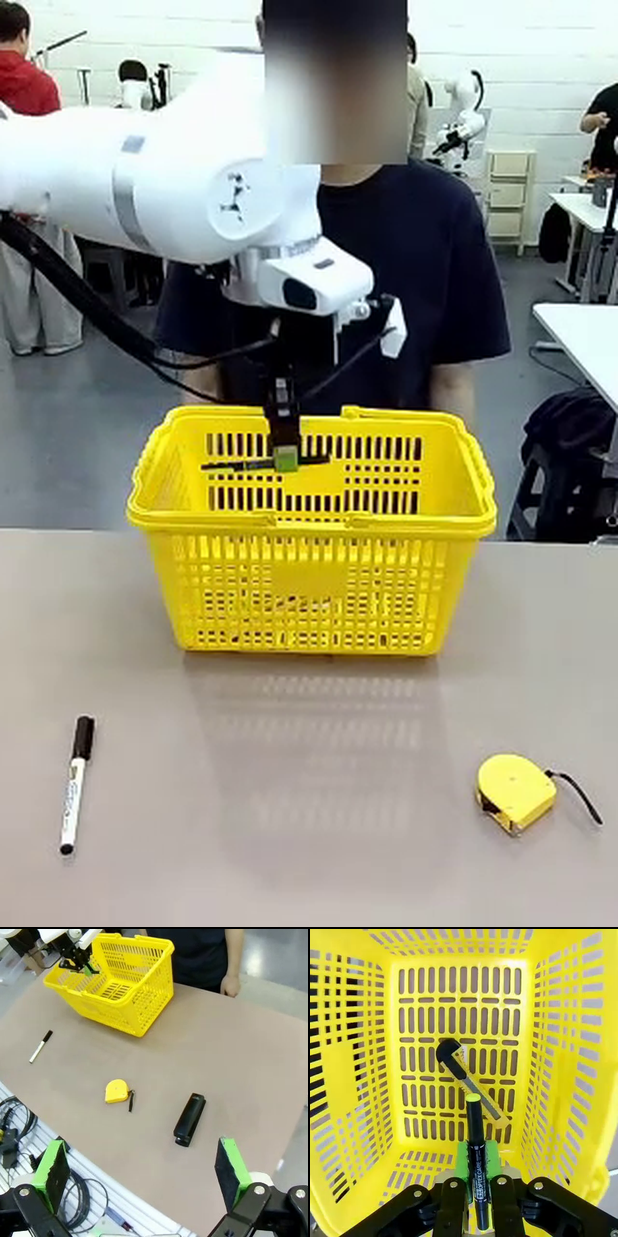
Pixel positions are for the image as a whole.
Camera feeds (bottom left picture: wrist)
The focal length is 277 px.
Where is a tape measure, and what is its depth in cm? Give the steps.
Pixel: (116, 1092)
Edges: (106, 1087), (132, 1098)
Size in the image = √((132 - 106)² + (1098 - 1087)²) = 28 px
Physical size ≈ 7.5 cm
Depth = focal length × physical size / size in the image = 277 × 7.5 / 28 = 74.2 cm
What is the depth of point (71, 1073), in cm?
81.6
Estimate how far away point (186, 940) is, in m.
0.898
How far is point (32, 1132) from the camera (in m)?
0.925
